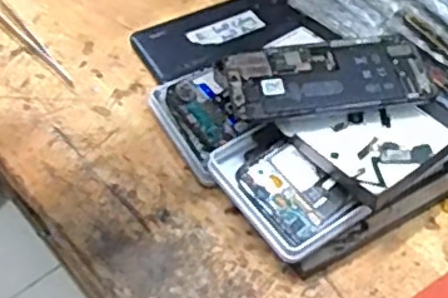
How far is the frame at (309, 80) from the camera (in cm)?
55.8
